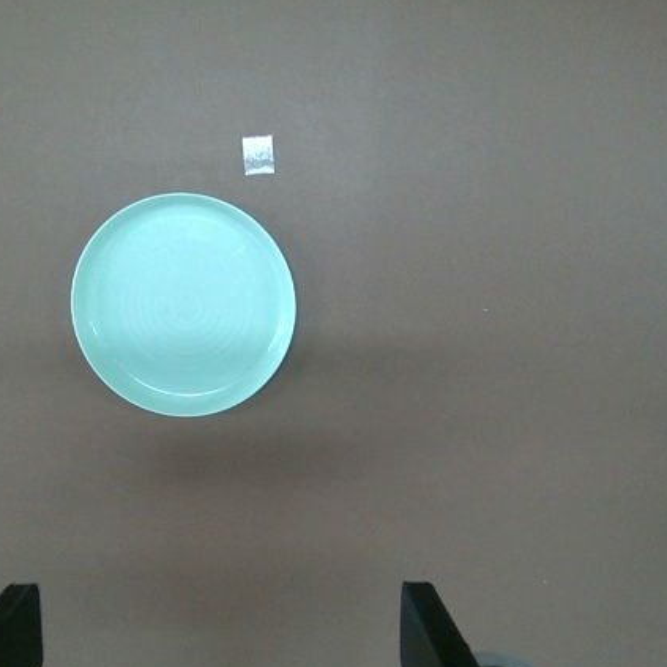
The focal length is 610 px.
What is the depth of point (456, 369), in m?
0.53
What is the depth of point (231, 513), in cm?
55.9
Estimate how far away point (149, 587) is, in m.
0.57
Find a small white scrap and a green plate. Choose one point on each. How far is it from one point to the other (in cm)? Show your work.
Small white scrap: at (257, 147), depth ~ 49.0 cm
Green plate: at (183, 305), depth ~ 51.4 cm
Offset across the image ~ 13.9 cm
Depth offset = 51.4 - 49.0 = 2.4 cm
Distance = sqrt(offset across the image**2 + depth offset**2) = sqrt(13.9**2 + 2.4**2) = 14.1 cm
